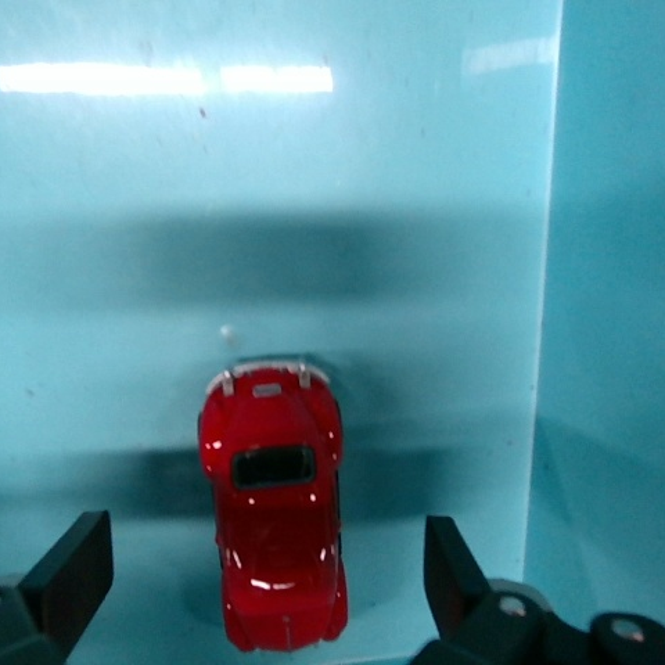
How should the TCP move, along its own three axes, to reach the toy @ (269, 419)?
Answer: Left: 0 mm / up: 36 mm / back: 3 mm
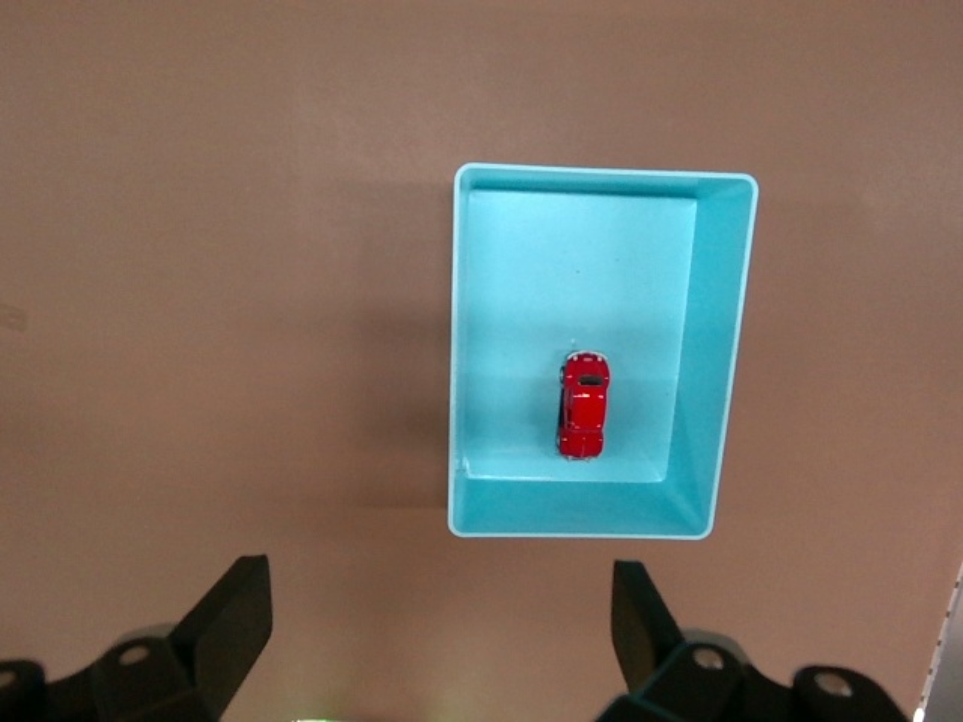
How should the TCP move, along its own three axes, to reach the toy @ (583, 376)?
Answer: Right: 109 mm / up: 1 mm / forward: 398 mm
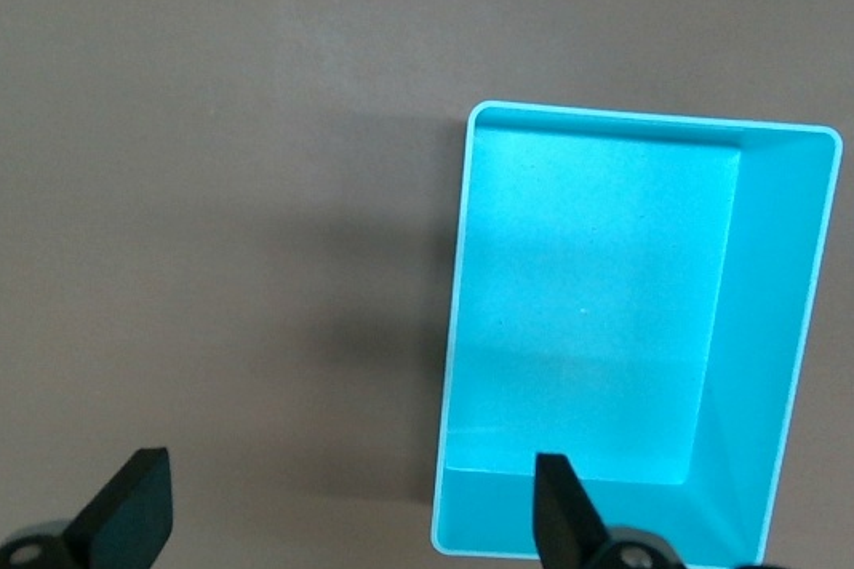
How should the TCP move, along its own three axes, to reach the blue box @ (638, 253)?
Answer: Right: 211 mm / up: 12 mm / forward: 344 mm
